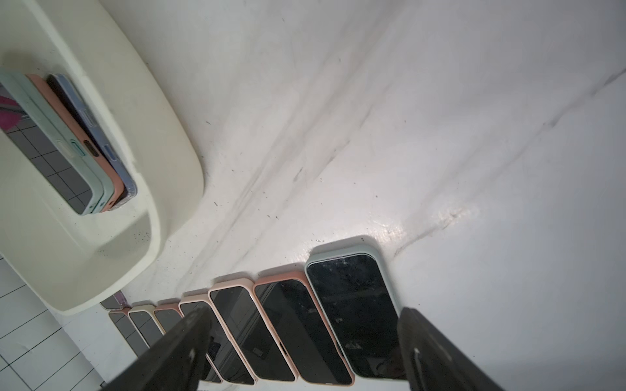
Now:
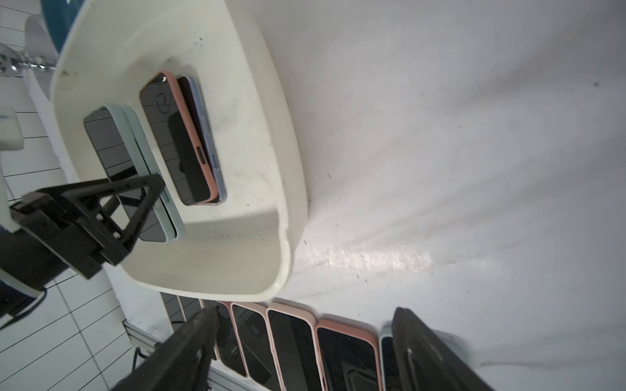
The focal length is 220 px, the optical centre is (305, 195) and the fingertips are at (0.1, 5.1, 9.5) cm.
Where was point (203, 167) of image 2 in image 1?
[99, 161]
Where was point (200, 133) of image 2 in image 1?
[84, 127]
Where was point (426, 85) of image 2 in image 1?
out of view
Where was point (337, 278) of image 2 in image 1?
[255, 228]
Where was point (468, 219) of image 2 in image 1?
[325, 108]
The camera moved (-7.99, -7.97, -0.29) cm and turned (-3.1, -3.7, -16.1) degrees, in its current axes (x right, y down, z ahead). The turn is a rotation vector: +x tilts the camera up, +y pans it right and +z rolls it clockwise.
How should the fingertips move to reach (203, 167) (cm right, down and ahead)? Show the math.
In image 1: (99, 161)
Lens distortion: small
Without the rotation = (99, 161) rotated by (3.1, 3.7, 16.1) degrees = (139, 99)
Shift in y = 99 - 167 = -68 px
Pixels from centre = 99 - 195 = -96 px
Depth = (focal length · move down - pixels from centre · move ahead) / shift = (220 · (-7.97) - (-96) · (-0.29)) / (-68) = (-1753.4 - 27.84) / (-68) = -1781.24 / (-68) = 26.2 cm
Right of the camera ≈ -12.1 cm
Down from the camera ≈ -3.1 cm
From the fingertips = (right, down, depth) - fingertips = (-12.1, -3.1, 26.2) - (0.1, 5.1, 9.5) = (-12.2, -8.2, 16.7) cm
Between the fingers? no
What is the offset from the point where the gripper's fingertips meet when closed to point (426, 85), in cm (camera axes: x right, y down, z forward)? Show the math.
In image 1: out of view, so can't triangulate
Estimated depth ≈ 15.8 cm
Right of the camera ≈ 8.8 cm
Down from the camera ≈ -7.4 cm
From the fingertips = (right, down, depth) - fingertips = (8.8, -7.4, 15.8) - (0.1, 5.1, 9.5) = (8.7, -12.5, 6.3) cm
Between the fingers? no
